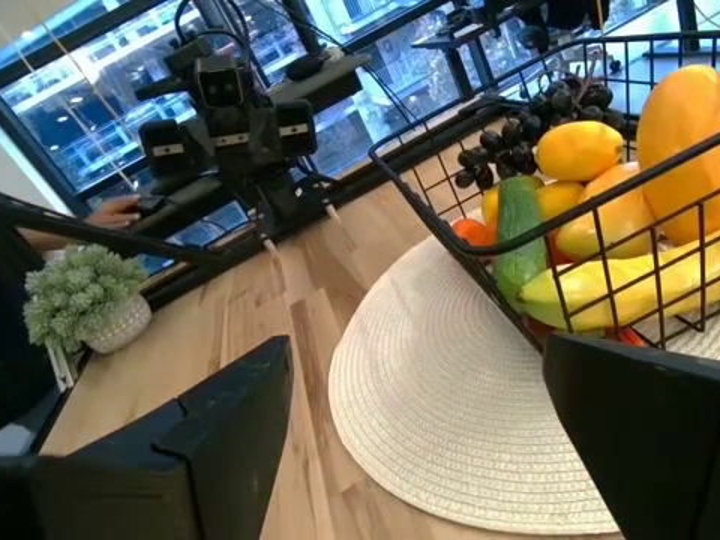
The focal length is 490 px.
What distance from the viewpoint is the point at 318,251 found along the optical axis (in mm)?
645

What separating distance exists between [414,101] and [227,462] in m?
3.679

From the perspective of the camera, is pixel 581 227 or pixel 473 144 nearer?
pixel 581 227

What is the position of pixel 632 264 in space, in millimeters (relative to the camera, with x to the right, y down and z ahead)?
(160, -3, 279)

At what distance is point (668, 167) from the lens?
8.67 inches

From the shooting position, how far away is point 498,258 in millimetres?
308

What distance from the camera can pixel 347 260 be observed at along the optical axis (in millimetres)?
584

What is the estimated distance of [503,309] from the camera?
0.327 m

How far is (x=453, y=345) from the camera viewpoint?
368mm

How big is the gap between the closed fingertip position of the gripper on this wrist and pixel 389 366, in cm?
27.8

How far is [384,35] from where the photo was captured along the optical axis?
130.86 inches

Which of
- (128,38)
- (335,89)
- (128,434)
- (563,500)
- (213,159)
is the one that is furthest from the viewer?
(128,38)

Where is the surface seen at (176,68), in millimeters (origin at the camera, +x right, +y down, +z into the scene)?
(-217, -239, 580)

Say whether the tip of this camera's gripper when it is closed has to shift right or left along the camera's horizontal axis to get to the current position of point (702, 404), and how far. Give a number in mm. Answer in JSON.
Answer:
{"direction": "right", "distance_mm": 32}

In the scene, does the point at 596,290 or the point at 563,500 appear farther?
the point at 596,290

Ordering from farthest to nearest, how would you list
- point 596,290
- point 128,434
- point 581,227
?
point 581,227 → point 596,290 → point 128,434

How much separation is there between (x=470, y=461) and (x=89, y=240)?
0.629 meters

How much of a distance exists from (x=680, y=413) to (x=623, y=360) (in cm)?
1.4

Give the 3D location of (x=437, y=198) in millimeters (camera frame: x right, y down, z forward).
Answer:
(99, -90, 616)

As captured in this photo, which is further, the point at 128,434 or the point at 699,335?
the point at 699,335

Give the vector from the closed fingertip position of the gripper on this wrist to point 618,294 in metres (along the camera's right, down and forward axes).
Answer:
(0.133, -0.005, 0.161)

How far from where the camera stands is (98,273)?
645 millimetres

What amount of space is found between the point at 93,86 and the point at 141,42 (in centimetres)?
43.0

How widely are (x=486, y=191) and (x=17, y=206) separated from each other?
610mm

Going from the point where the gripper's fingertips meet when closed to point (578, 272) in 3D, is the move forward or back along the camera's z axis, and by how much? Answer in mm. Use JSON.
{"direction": "forward", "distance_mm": 170}

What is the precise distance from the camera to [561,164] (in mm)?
381

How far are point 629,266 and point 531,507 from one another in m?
0.146
